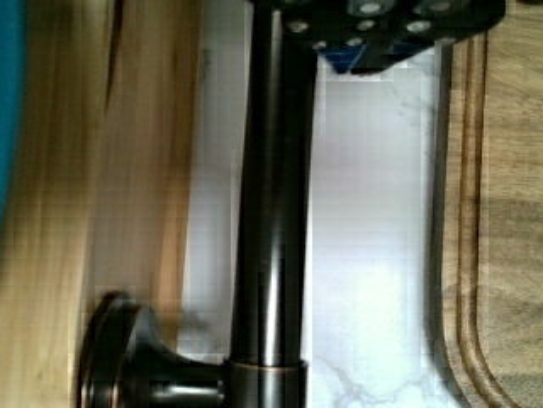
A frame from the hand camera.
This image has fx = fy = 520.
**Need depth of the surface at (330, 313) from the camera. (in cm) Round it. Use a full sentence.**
The z-distance from the camera to the surface at (330, 313) is 23 cm.

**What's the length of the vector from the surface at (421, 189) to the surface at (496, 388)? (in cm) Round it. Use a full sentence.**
Going straight from the surface at (421, 189) to the surface at (496, 388) covers 9 cm.

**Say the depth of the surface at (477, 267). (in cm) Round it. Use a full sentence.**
Seen from the camera, the surface at (477, 267) lies at a depth of 23 cm.

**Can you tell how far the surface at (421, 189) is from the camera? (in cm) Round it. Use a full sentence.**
The scene depth at the surface at (421, 189) is 24 cm.

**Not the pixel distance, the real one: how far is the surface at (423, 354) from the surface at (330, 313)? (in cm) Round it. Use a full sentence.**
The actual distance between the surface at (423, 354) and the surface at (330, 313) is close to 4 cm.

